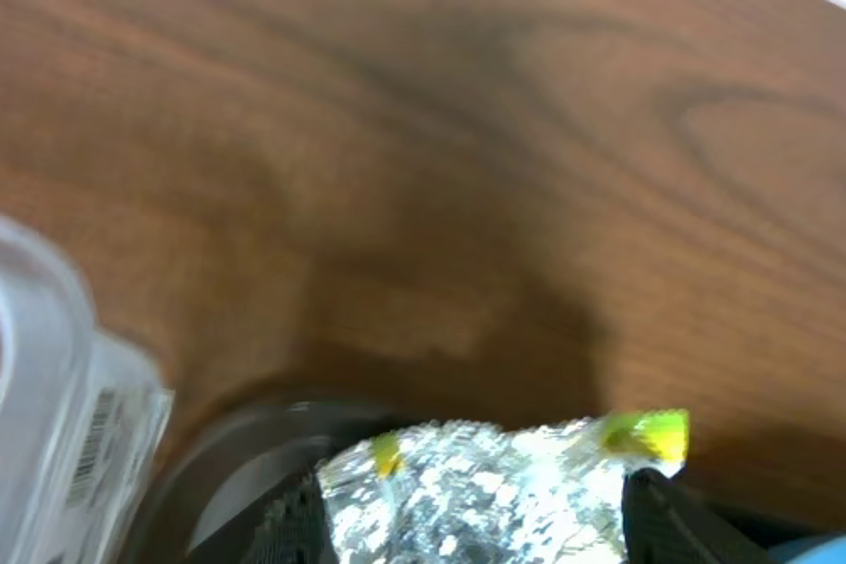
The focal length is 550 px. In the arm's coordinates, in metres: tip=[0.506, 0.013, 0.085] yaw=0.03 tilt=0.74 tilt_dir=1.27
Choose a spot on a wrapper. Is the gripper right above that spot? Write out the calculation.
Wrapper: pixel (473, 509)
Spot straight below the gripper: (411, 475)
Offset right in the picture ≈ 0.017 m
Offset up in the picture ≈ -0.009 m
Picture right, in the arm's axes = (cos(yaw), sin(yaw)) = (cos(0.03), sin(0.03)) = (1.000, 0.030)
Picture up, in the arm's axes = (-sin(yaw), cos(yaw)) = (-0.030, 1.000)
Move = offset right · picture right + offset up · picture up = 0.017 · (1.000, 0.030) + (-0.009) · (-0.030, 1.000) = (0.017, -0.008) m
New position = tip + move = (0.506, 0.013) + (0.017, -0.008) = (0.523, 0.005) m
Distance to move = √(0.017² + (-0.008)²) = 0.019 m
Lined up (within 0.02 m)? 0.019 < 0.02, so yes
